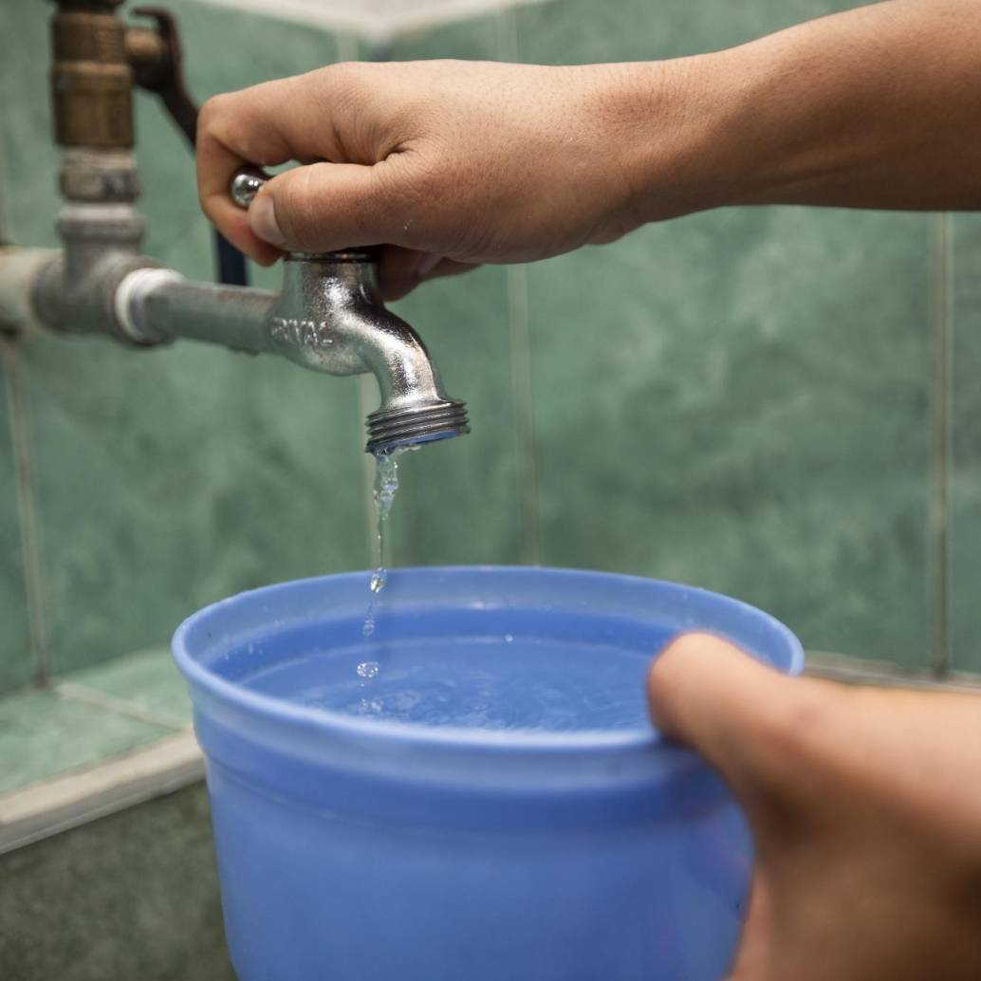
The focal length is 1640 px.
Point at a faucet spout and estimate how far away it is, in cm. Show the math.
Location: (308, 335)
Endpoints: (132, 272), (464, 405)
Span in pixels = √((464 - 132)² + (405 - 272)²) = 358 px
Actual span ≈ 9.3 cm
Depth = focal length × actual span / span in pixels = 1640 × 9.3 / 358 = 42.6 cm
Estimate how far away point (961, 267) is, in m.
0.57
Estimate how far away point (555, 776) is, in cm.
30.6
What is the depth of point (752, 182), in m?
0.46
